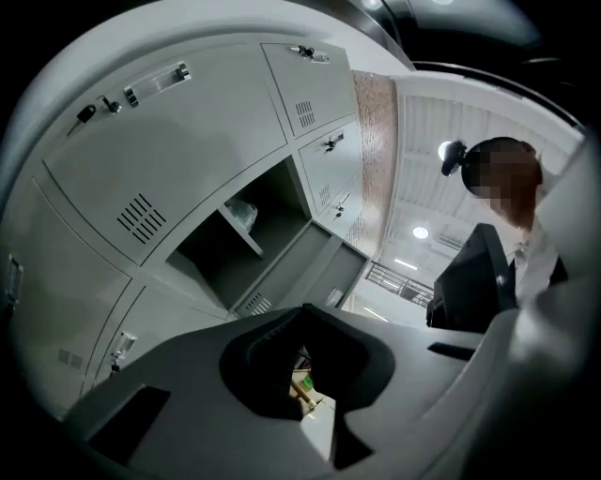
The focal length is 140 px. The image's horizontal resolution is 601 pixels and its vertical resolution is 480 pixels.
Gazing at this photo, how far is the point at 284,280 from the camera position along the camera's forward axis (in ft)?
1.448

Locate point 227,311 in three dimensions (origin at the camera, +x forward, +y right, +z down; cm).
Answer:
(37.3, -22.5, 22.3)

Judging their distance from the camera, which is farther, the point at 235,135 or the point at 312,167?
the point at 312,167

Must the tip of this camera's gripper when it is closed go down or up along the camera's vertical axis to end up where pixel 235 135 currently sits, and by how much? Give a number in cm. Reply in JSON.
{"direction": "up", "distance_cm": 25.8}

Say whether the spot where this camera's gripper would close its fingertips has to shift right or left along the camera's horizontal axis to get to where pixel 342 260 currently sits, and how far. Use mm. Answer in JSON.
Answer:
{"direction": "right", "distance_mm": 132}

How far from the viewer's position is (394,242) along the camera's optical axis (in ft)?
16.459

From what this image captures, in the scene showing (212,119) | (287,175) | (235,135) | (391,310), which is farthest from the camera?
(391,310)

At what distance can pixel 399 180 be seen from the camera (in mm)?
3413

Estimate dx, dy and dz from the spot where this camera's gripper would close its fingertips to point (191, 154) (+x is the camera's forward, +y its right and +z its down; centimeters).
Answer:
(7.7, -20.0, -20.0)

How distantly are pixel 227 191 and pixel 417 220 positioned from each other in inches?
204.49

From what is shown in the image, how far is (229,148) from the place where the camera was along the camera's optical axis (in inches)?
9.18

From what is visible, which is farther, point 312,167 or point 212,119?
point 312,167

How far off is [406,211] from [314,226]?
474.8 centimetres

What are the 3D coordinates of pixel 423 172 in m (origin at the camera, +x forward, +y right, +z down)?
(2.905, 3.230, -1.757)

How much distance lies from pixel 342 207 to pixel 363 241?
258.5cm

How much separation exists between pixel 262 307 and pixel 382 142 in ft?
9.222

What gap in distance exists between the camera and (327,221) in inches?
24.67

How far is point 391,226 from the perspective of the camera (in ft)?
15.350

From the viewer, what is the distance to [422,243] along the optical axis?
408.3 centimetres

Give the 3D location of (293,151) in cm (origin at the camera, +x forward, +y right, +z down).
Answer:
(35.1, -2.3, -23.8)

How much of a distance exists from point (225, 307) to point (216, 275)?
0.521 feet

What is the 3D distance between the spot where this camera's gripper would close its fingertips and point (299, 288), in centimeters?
32.7

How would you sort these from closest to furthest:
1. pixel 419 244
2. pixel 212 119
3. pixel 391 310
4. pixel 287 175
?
pixel 212 119 < pixel 287 175 < pixel 391 310 < pixel 419 244

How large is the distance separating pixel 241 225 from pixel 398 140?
13.626 feet

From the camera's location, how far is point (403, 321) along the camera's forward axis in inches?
134.50

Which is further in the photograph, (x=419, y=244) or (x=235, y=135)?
(x=419, y=244)

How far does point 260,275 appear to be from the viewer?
43.5 centimetres
